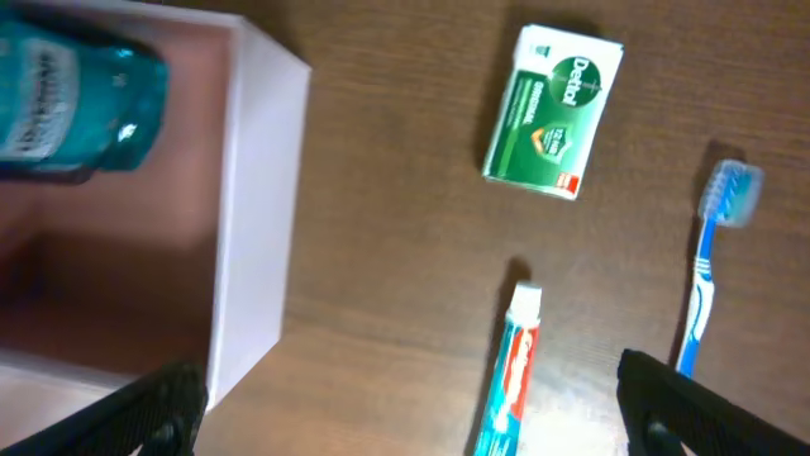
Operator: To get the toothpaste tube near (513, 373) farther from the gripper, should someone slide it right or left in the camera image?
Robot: right
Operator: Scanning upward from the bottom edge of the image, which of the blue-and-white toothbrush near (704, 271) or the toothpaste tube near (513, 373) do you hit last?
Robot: the blue-and-white toothbrush
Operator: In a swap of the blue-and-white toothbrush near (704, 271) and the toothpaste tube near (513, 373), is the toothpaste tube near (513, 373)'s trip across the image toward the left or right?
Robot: right
